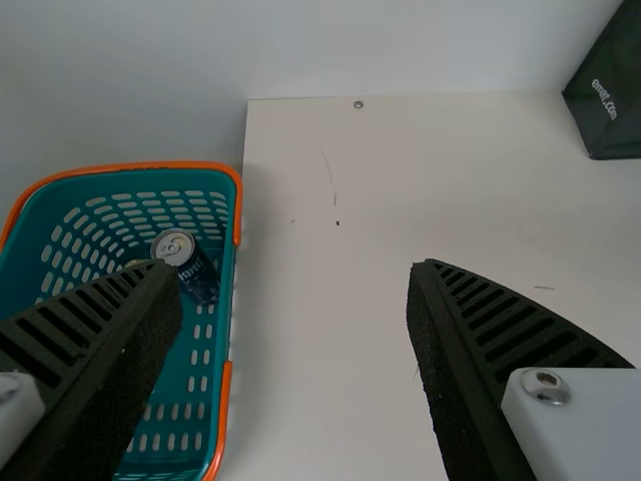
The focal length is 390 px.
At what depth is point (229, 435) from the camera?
39.4cm

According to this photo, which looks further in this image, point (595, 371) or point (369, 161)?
point (369, 161)

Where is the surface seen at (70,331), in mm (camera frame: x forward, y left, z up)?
(84, 55, -21)

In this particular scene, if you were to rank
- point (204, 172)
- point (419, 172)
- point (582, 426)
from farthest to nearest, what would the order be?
point (419, 172) → point (204, 172) → point (582, 426)

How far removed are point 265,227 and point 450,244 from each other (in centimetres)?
23.2

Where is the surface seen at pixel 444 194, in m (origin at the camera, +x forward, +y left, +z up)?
(0.516, -0.163, 0.052)

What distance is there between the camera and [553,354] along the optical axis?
7.8 centimetres

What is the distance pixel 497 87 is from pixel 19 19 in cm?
65.2

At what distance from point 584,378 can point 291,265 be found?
417mm

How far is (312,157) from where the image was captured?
1.798 feet

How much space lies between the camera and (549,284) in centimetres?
45.7

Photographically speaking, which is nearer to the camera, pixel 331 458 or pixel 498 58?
pixel 331 458

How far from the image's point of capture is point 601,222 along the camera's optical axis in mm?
491

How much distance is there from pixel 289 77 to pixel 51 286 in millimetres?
419

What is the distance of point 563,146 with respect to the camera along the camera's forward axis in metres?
0.55

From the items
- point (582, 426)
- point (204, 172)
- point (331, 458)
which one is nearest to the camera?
point (582, 426)

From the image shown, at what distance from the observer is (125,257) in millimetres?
613

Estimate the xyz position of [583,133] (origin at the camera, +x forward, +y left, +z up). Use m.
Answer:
(0.547, -0.372, 0.142)

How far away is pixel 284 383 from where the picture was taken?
16.36 inches

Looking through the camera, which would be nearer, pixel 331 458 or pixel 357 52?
pixel 331 458

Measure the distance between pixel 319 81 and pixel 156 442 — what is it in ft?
1.80

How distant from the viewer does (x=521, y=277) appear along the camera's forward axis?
1.514ft

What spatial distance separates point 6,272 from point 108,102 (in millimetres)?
299
